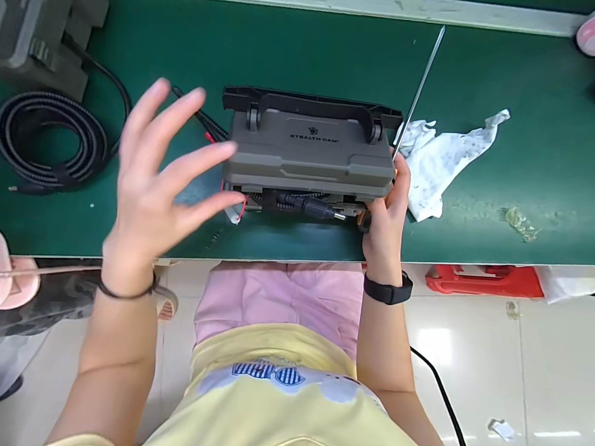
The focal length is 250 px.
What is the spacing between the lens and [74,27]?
32.3 cm

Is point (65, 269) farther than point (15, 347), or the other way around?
point (15, 347)

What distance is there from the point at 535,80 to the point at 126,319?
2.353 ft

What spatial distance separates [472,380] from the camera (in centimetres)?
116.1

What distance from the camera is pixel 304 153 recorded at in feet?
0.787

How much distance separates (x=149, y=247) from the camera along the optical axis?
24.1 centimetres

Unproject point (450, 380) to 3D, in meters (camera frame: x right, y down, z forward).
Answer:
(0.789, 0.807, 1.293)

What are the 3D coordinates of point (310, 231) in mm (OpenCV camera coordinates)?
(19, 12, 388)

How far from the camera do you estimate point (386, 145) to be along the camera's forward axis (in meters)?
0.262

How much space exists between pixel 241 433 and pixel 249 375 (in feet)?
0.195

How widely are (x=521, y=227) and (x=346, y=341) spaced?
0.351 metres

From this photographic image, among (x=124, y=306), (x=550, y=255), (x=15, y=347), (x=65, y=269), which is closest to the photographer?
(x=124, y=306)

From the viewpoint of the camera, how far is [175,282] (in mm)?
1051

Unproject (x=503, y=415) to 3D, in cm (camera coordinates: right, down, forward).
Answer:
(83.1, 77.5, 101.6)

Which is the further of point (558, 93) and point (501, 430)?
point (501, 430)

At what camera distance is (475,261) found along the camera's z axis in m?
0.405

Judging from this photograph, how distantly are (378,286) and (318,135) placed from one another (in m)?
0.218

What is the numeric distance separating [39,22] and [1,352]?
4.189 ft

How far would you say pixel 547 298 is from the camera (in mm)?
659

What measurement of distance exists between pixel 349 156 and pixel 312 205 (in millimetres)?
60

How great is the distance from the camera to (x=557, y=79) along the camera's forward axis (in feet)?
1.394

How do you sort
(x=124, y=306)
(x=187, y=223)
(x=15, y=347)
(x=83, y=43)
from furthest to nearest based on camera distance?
(x=15, y=347) → (x=83, y=43) → (x=124, y=306) → (x=187, y=223)
